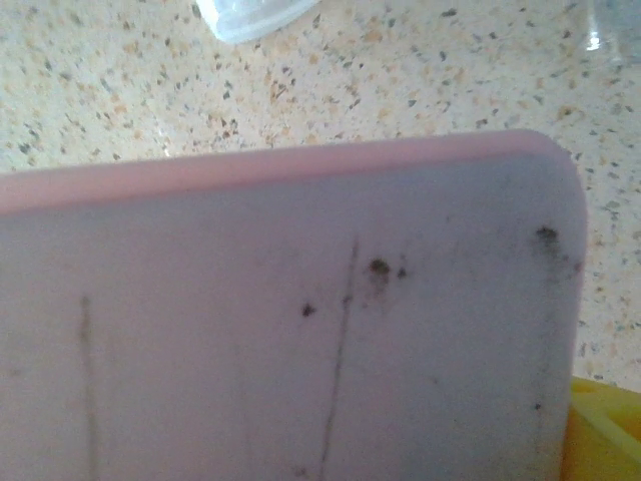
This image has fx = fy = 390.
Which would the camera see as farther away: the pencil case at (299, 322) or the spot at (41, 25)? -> the spot at (41, 25)
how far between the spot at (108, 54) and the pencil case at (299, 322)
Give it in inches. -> 5.3 in
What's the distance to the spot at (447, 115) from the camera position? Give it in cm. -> 12.4 cm
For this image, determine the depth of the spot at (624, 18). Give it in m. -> 0.115 m
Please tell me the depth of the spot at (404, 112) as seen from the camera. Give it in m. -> 0.125 m
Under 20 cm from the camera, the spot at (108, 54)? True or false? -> true
